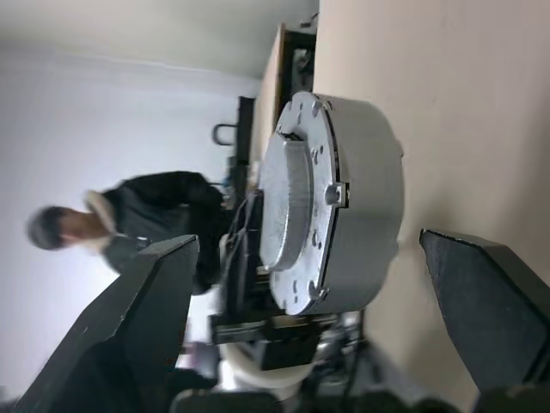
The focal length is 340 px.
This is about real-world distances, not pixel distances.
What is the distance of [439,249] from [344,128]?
45mm

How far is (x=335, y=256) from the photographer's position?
0.101 metres

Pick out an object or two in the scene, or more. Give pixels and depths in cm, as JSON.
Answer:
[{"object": "pale grey lid", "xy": [292, 216], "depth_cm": 11.2}]

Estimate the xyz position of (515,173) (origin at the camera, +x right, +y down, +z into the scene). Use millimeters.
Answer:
(123, -17, 166)

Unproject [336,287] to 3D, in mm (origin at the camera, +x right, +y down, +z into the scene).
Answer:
(21, 25, 106)

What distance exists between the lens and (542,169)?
0.499ft

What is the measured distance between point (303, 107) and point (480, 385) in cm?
9.9

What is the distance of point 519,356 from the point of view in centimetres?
6.4

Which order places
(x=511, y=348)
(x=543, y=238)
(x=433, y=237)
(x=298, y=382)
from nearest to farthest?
(x=511, y=348) < (x=433, y=237) < (x=543, y=238) < (x=298, y=382)

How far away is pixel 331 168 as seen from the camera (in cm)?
9.7

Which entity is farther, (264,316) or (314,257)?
(264,316)

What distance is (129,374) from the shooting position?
61 mm

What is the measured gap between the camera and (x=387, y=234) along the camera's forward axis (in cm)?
10.2

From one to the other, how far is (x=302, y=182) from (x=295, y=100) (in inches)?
1.81

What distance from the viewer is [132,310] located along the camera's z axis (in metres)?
0.063

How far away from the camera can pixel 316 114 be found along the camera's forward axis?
109 millimetres

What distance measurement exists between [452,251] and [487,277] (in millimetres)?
15

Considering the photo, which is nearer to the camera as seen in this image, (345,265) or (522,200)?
(345,265)
